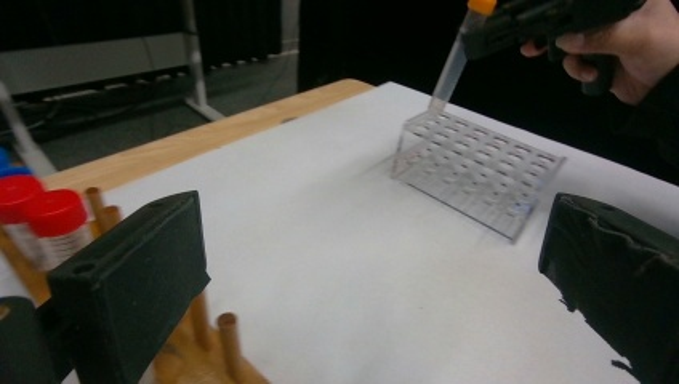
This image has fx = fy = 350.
> Distance of point (26,87) from the lens? Roughly is fine.
131cm
> Distance of point (242,263) from the lens? Roughly is fine.
30cm
> Distance of point (484,316) from the lens? Roughly is fine.
28cm
> Distance of point (506,152) from the lens? Roughly is fine.
36cm
> Distance of point (412,304) from the lens? Roughly is fine.
28cm
> Distance of point (306,228) from the lens? Roughly is fine.
34cm
> What is the distance between the camera and point (231,76)? Roughly is fine.
231cm
